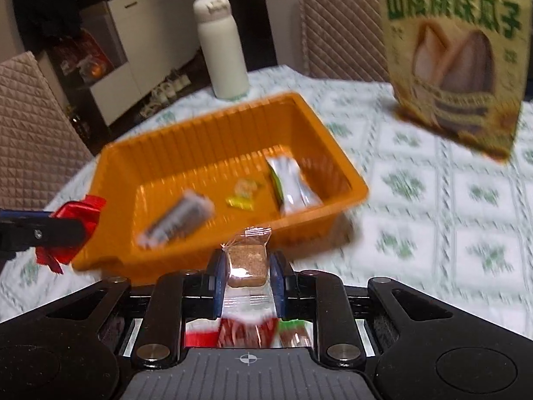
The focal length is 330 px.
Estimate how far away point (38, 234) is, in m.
0.201
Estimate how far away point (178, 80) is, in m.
2.466
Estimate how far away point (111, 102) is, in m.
2.071
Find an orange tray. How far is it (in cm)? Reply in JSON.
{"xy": [143, 172], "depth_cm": 42.3}
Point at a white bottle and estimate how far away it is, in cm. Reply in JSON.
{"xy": [218, 33], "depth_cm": 49.5}
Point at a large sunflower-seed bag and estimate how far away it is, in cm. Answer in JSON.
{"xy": [455, 10], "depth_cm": 26.3}
